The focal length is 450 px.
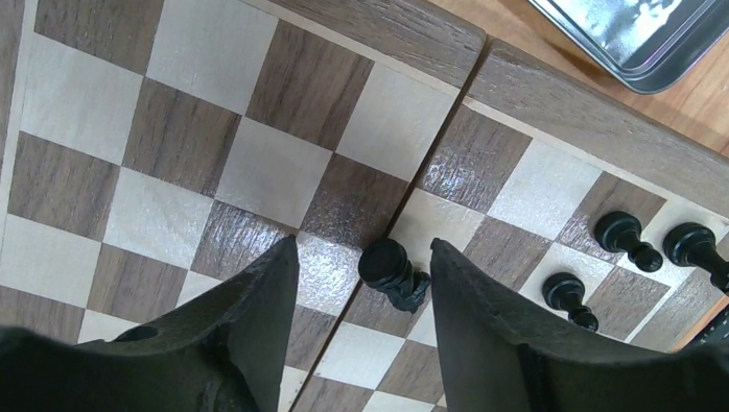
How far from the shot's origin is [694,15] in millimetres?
154

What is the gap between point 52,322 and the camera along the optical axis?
6.60 inches

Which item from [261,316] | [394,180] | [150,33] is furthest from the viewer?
[394,180]

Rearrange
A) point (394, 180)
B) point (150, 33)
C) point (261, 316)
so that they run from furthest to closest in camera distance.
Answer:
point (394, 180)
point (150, 33)
point (261, 316)

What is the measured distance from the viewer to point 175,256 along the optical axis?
15.8 cm

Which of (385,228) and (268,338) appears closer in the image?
(268,338)

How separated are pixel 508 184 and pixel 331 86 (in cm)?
6.8

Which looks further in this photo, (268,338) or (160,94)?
(160,94)

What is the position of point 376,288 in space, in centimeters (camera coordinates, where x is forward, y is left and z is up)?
(15.5, -0.4, -2.8)

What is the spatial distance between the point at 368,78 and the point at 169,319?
0.282 feet

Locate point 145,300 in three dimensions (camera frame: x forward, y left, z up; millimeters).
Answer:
(165, 80, -35)

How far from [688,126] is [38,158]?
0.233 metres

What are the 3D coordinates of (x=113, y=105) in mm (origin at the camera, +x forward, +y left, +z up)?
(133, 74, 30)

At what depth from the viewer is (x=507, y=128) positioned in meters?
0.144

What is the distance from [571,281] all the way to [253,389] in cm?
12.9

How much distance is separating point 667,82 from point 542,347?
13.5cm

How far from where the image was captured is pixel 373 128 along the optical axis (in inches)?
5.54

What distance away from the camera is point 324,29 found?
12.7cm

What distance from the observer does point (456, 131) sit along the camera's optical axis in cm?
14.3

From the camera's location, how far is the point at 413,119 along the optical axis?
0.140 metres

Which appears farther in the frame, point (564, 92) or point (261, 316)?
point (564, 92)

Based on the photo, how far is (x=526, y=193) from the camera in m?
0.155

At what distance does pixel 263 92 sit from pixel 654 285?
167 millimetres
